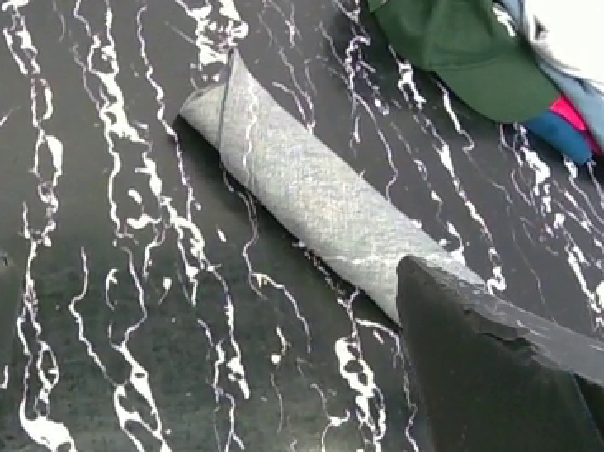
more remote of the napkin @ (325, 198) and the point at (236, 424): napkin @ (325, 198)
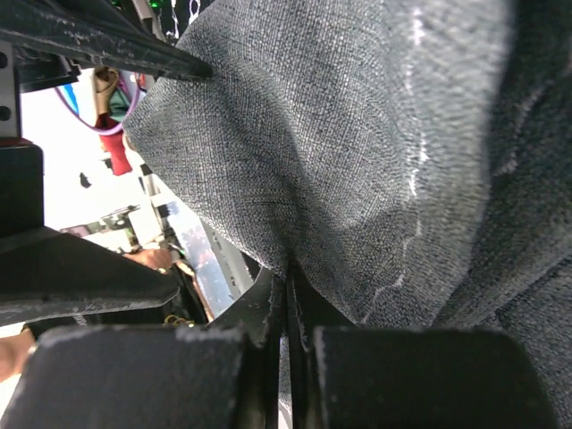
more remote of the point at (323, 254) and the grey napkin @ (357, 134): point at (323, 254)
